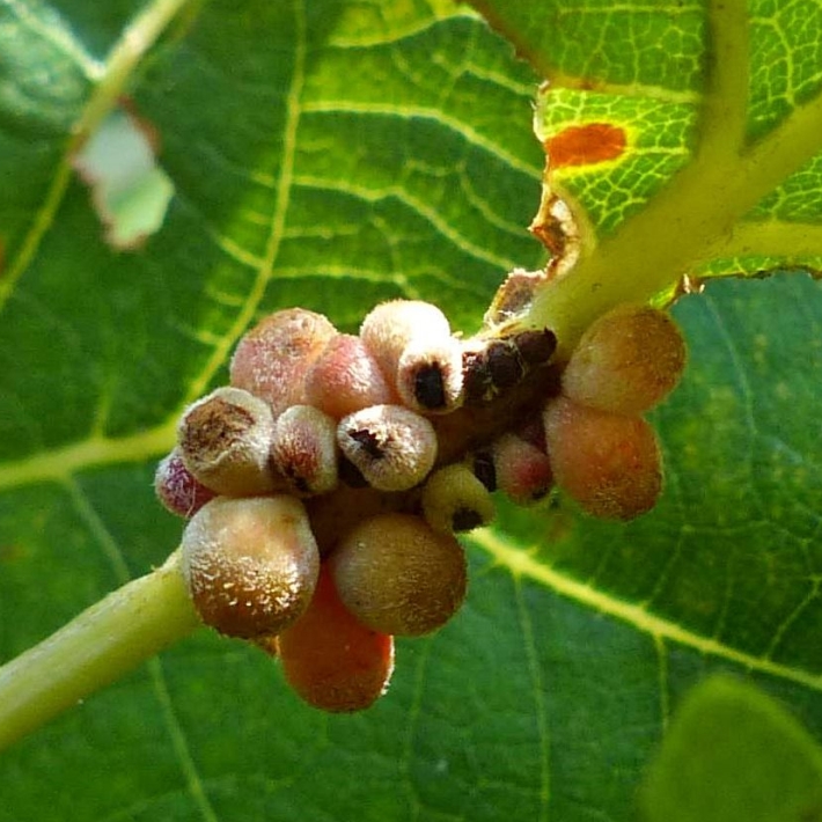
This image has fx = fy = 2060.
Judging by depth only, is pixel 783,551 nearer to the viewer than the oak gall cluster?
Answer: No
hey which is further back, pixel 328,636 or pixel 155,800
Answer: Pixel 155,800
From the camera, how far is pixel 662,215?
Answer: About 7.8 centimeters
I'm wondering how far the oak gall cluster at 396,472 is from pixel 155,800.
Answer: About 3.8 centimeters
